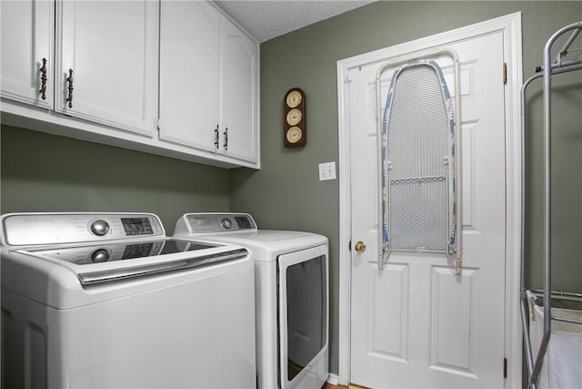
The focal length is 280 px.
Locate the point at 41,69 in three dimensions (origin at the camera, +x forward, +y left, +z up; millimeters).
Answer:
(994, 897, 448)

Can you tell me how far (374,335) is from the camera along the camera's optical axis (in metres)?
1.74

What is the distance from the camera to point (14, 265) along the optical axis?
2.62 feet

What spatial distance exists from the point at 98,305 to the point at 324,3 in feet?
6.56

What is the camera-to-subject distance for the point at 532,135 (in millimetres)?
1381

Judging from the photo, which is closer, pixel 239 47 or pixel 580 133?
pixel 580 133

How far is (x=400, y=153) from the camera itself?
1681 millimetres

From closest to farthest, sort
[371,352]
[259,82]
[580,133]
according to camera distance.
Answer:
[580,133]
[371,352]
[259,82]

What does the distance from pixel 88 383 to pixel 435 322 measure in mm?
1620

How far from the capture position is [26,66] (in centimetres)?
96

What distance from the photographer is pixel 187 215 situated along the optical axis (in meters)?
1.65

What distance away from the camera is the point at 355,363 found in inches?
70.5

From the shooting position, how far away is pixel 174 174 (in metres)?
1.89

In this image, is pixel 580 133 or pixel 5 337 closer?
pixel 5 337

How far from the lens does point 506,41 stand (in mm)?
1440

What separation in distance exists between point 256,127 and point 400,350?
179 centimetres

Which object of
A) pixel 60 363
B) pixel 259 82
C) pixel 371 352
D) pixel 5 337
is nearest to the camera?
pixel 60 363

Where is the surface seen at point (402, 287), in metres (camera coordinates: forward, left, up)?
(1.67, -0.67, -0.56)

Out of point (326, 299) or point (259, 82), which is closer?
point (326, 299)

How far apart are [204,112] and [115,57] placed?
1.72 feet

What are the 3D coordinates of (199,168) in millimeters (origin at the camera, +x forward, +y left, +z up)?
(2084, 689, 192)

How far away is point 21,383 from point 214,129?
1.37 meters

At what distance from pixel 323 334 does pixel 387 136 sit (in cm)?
129
